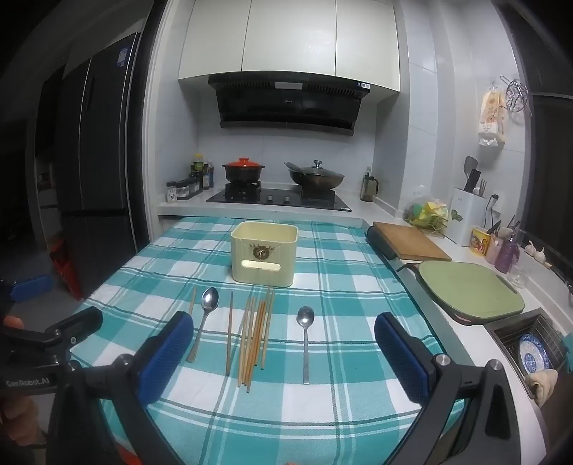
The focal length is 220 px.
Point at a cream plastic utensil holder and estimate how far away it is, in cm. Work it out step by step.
Location: (263, 249)
Edges: (231, 250), (295, 257)
Apparent span = √((295 − 231)² + (257 − 250)²) = 64 px
Physical span ≈ 15.4 cm
Distance = focal length × physical span ÷ apparent span = 220 × 15.4 ÷ 64 = 52.9 cm
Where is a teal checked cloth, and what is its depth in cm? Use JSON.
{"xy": [353, 414], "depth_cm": 24.2}
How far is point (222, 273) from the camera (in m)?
0.582
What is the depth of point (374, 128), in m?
1.278
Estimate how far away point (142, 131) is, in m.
0.757
